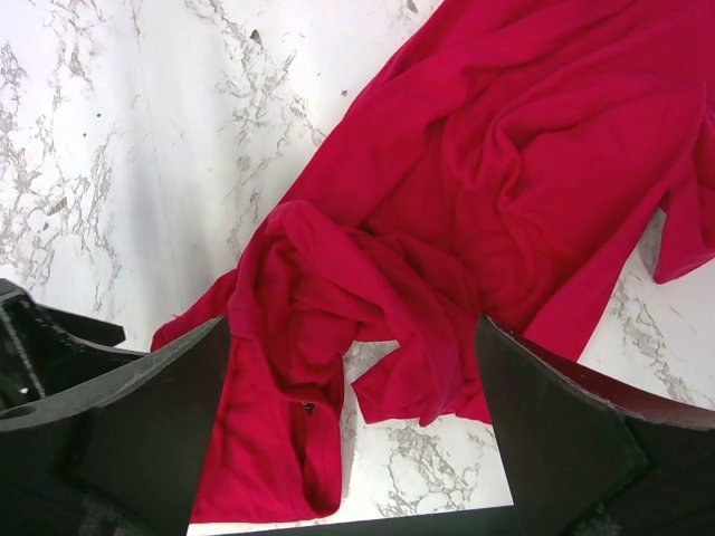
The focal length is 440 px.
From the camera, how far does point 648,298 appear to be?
0.880 feet

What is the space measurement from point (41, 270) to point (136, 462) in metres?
0.40

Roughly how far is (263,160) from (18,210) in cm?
25.9

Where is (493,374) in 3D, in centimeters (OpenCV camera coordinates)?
(4.1, 3.2, 13.0)

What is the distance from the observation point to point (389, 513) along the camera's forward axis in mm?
301

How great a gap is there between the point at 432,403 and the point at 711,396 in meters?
0.16

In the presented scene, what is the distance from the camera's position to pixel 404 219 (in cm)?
30.8

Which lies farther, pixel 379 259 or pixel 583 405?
pixel 379 259

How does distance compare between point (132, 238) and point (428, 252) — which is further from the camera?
point (132, 238)

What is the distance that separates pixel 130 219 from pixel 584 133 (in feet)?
1.17

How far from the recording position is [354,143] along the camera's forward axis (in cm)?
30.0

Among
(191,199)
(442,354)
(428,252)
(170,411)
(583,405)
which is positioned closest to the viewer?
(583,405)

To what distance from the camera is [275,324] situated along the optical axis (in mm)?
278

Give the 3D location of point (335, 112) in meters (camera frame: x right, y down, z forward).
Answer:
(-0.015, -0.120, 0.333)

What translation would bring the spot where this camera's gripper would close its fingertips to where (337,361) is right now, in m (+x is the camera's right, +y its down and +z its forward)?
(-0.010, 0.043, 0.151)

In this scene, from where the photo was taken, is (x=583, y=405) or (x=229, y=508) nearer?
(x=583, y=405)

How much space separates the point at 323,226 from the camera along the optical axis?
266 mm

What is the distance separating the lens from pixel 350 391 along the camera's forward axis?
0.31 metres

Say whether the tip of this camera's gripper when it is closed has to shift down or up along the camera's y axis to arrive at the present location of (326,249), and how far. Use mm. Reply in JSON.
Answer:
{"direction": "up", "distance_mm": 33}

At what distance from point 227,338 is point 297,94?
252 millimetres

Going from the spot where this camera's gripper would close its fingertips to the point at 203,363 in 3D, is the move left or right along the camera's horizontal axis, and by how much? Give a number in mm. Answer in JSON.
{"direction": "left", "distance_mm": 42}

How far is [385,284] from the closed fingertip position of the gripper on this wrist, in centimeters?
10.3

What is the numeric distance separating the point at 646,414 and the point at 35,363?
20.9 cm

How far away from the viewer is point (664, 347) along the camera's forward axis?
0.867 ft

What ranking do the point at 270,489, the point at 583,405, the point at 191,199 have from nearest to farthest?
the point at 583,405 < the point at 270,489 < the point at 191,199

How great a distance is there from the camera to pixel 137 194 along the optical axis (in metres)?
0.38

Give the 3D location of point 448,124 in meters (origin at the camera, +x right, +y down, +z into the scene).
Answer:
(0.062, -0.097, 0.291)
